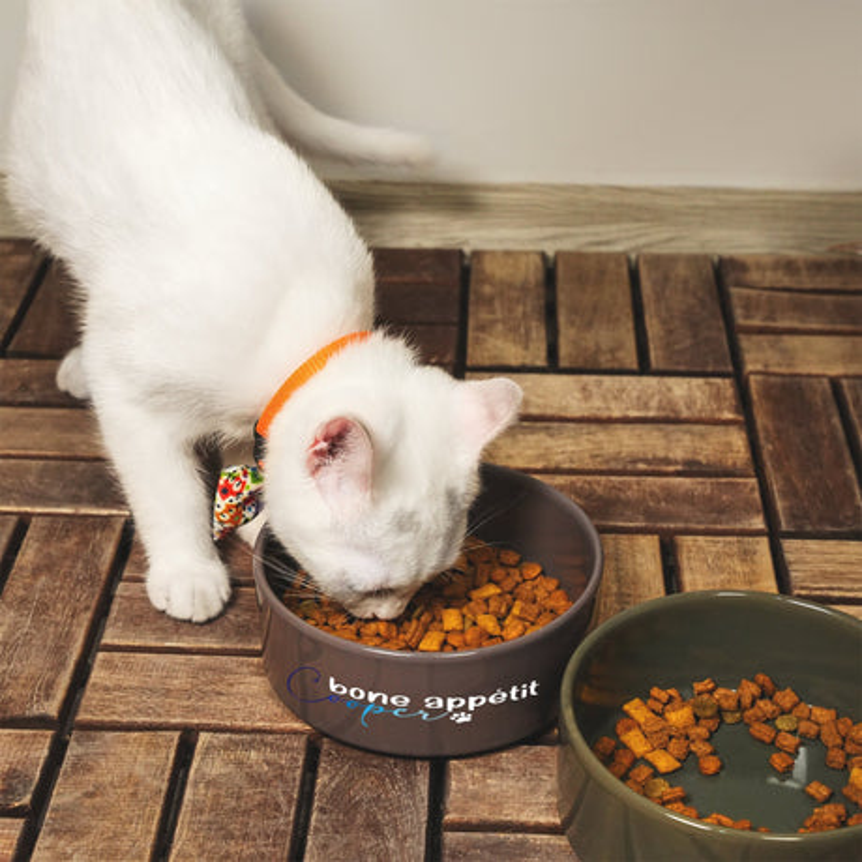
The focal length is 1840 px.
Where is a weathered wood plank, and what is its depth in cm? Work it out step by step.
Pixel: (626, 398)
Opposite edges: (467, 375), (739, 401)
Size in pixels = √((739 - 467)² + (401 - 375)²) = 273 px
Physical size ≈ 14.0 cm
Depth = focal length × physical size / size in pixels = 1840 × 14.0 / 273 = 94.4 cm
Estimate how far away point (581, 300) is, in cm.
103.0
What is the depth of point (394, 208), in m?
1.096
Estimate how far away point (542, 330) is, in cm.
100.2
